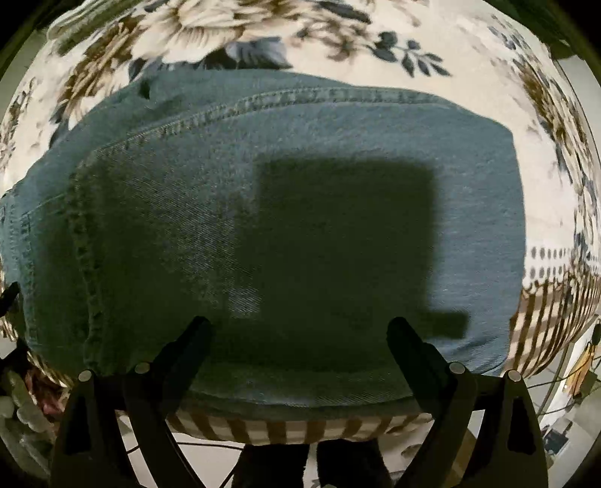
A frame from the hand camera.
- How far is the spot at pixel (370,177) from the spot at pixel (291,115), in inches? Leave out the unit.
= 2
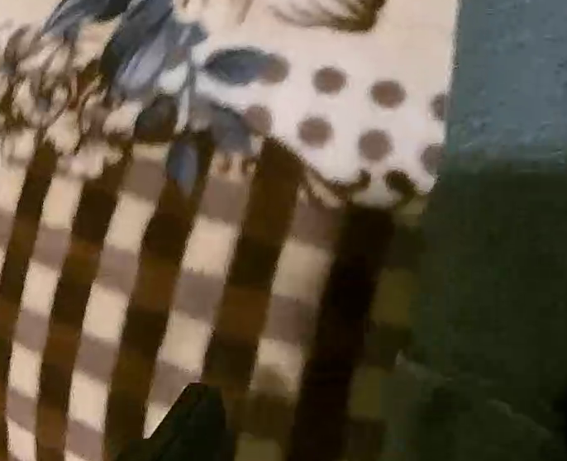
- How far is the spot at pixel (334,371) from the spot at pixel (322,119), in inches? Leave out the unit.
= 3
